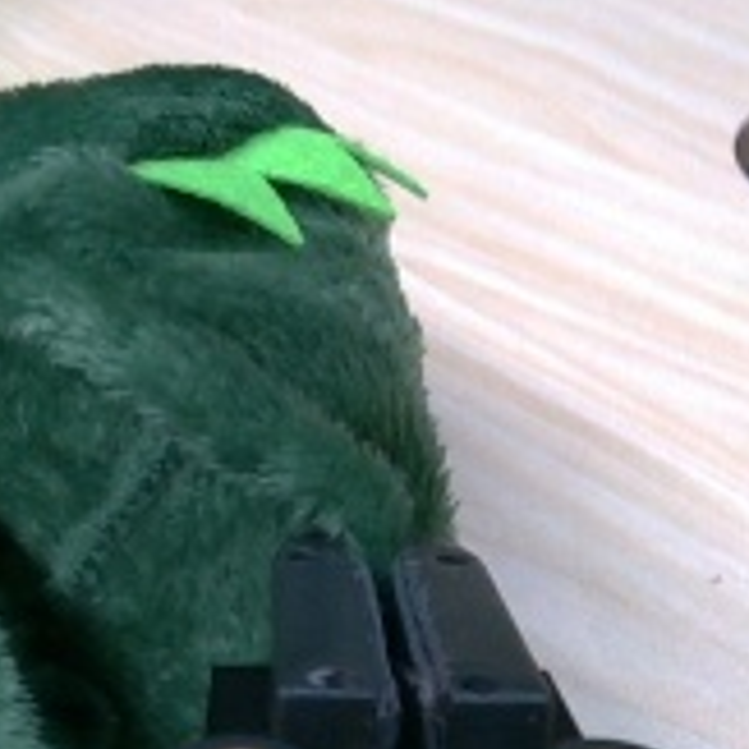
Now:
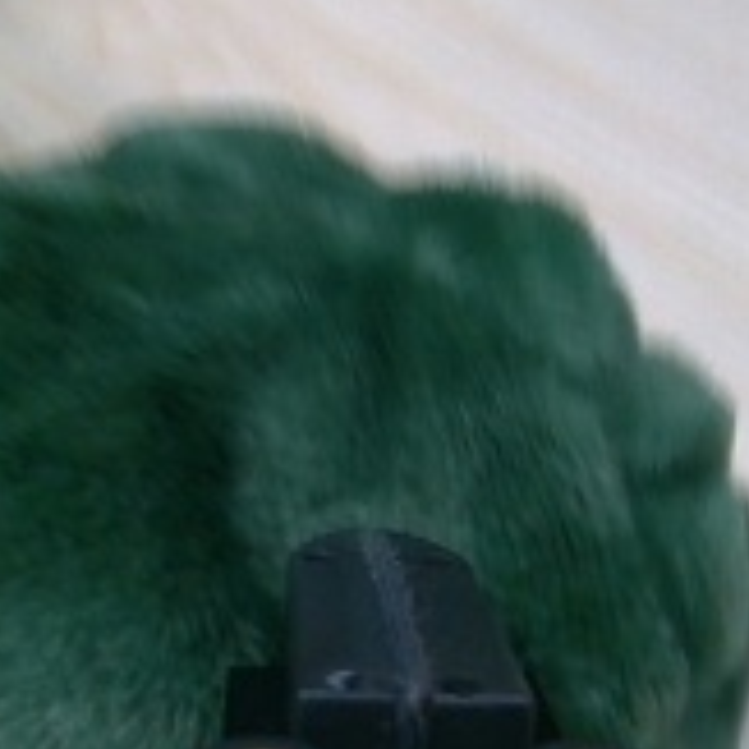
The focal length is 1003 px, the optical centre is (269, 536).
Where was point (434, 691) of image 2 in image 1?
on the gripper
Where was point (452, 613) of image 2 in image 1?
on the gripper
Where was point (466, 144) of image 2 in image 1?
out of view
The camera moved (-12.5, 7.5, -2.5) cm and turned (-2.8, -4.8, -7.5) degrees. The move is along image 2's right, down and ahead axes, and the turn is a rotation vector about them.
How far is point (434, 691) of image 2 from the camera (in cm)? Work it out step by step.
In image 1: it moves with the camera, so can't triangulate
Depth ~ 7.3 cm
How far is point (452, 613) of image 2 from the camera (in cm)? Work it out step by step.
In image 1: it moves with the camera, so can't triangulate
Depth ~ 8.5 cm
